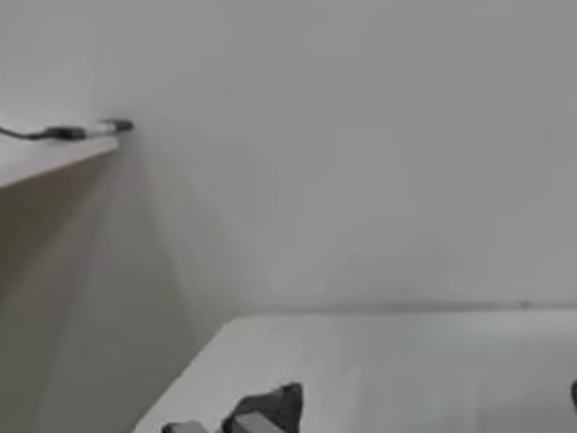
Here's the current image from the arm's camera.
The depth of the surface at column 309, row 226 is 73.2 cm.
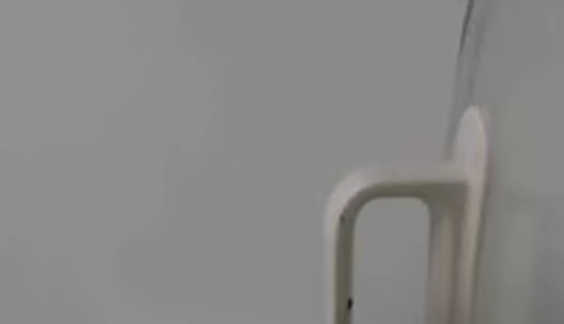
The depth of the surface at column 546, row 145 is 59.2 cm.
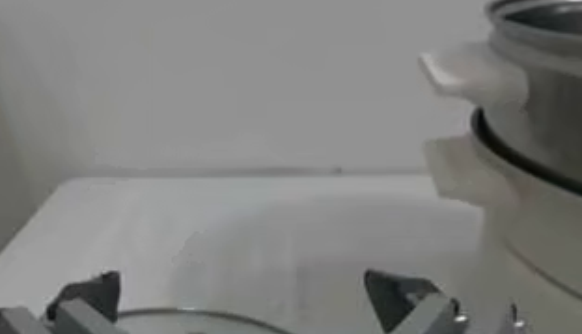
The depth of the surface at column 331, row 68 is 68.2 cm.
